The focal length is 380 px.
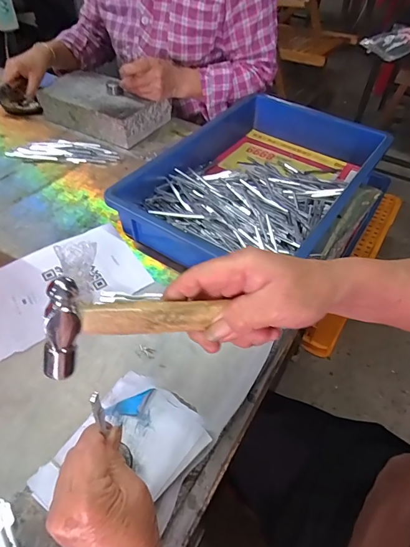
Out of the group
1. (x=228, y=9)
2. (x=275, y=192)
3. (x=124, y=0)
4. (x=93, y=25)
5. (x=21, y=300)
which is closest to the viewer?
(x=21, y=300)

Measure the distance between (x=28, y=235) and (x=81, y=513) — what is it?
45.2 cm

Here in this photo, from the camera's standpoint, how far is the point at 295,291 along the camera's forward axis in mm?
245

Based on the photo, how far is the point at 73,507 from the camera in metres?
0.24

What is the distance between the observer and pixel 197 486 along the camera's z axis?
36.0 cm

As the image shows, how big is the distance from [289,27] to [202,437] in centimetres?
199.8

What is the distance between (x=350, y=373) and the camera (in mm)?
1006

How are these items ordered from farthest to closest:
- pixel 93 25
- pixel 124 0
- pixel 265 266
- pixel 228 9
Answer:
pixel 93 25
pixel 124 0
pixel 228 9
pixel 265 266

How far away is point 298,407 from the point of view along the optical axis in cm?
51.3

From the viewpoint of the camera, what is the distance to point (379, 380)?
3.221 ft

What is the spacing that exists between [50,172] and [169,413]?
506 millimetres

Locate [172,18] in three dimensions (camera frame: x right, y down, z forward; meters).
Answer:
(-0.064, -0.501, 0.742)

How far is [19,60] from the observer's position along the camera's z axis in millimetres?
780

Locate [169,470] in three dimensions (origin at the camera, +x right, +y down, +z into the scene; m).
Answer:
(-0.031, 0.173, 0.332)

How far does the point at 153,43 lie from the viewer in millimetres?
790

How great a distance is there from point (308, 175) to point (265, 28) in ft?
1.07

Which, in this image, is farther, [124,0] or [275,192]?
[124,0]

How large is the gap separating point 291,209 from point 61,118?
519mm

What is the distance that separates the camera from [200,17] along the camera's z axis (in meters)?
0.72

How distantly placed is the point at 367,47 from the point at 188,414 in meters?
1.27

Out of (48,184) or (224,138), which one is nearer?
(48,184)

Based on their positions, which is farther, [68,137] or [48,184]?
[68,137]

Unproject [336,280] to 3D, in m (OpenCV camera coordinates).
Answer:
(0.091, 0.005, 0.261)
